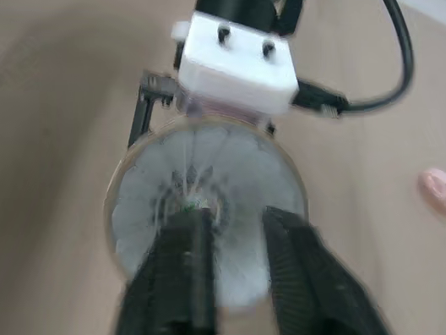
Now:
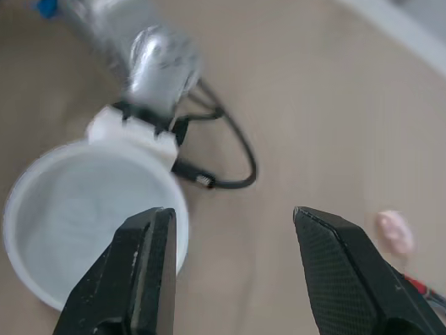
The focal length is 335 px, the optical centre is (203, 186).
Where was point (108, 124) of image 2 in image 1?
moved
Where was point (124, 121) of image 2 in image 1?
moved
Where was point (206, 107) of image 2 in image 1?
hidden
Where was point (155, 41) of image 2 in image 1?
moved
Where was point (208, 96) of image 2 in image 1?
hidden
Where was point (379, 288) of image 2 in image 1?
on the gripper
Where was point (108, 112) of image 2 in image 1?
moved
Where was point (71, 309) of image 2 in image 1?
on the gripper
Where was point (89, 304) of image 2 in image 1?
on the gripper
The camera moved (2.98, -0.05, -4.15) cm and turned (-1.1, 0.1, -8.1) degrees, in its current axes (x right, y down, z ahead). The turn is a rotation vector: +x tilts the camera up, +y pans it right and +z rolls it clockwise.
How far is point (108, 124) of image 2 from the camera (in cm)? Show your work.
Same point in image 1: it moved, so can't triangulate
Depth ~ 17.5 cm
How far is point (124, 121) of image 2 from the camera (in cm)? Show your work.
Same point in image 1: it moved, so can't triangulate
Depth ~ 19.1 cm
